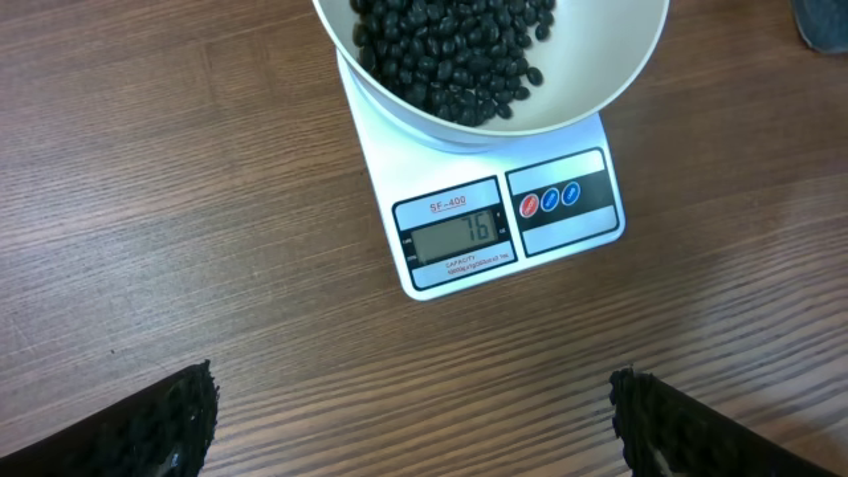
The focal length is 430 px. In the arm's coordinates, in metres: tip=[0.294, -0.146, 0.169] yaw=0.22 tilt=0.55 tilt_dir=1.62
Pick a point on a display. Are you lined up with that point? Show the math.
Display: at (456, 239)
Where the gripper would land: (393, 316)
Error right in the picture: about 0.037 m
Error up in the picture: about 0.048 m
Picture right, in the arm's axes = (cos(yaw), sin(yaw)) = (cos(0.22), sin(0.22)) = (0.976, 0.218)
Picture up, in the arm's axes = (-sin(yaw), cos(yaw)) = (-0.218, 0.976)
Move = error right * picture right + error up * picture up = 0.037 * (0.976, 0.218) + 0.048 * (-0.218, 0.976) = (0.026, 0.055) m
Goal = tip + move = (0.294, -0.146) + (0.026, 0.055) = (0.320, -0.091) m
Length of the move = sqrt(0.026^2 + 0.055^2) = 0.061 m
Lined up (within 0.02 m)? 0.061 >= 0.02, so no
